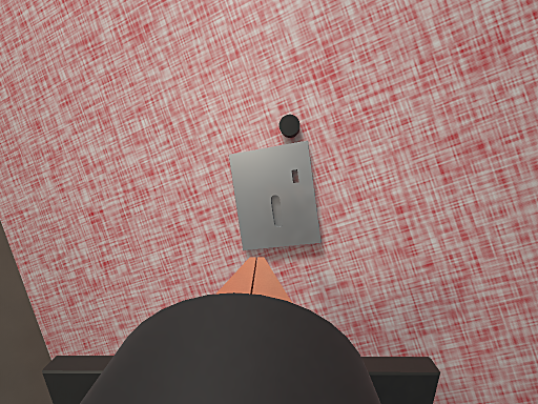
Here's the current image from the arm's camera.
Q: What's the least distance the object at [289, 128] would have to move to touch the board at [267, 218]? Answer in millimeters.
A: 7
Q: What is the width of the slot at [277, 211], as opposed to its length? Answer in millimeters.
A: 9
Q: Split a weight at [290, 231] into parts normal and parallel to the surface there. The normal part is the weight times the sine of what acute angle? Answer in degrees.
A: 90
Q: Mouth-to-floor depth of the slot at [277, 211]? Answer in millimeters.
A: 5
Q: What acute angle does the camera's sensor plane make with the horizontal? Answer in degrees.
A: 10
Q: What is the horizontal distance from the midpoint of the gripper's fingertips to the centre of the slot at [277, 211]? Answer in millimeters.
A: 23
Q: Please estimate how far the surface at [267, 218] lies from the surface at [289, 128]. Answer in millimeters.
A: 92
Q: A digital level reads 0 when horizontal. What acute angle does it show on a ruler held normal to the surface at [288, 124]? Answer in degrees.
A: 90
